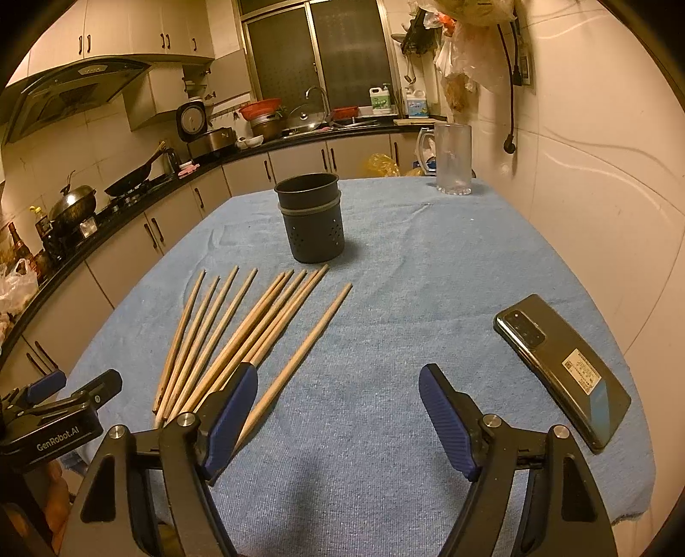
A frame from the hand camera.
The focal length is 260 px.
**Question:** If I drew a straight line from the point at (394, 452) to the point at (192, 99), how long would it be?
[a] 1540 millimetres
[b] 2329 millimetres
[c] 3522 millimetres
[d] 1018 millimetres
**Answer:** [b] 2329 millimetres

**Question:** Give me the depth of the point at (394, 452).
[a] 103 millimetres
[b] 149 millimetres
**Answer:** [b] 149 millimetres

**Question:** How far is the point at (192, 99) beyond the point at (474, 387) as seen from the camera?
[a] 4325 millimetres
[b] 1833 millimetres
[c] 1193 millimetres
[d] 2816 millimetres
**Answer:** [c] 1193 millimetres

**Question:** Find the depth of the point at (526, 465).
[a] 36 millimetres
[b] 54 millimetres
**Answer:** [b] 54 millimetres

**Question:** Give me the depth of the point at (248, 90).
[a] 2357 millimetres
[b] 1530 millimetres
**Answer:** [b] 1530 millimetres

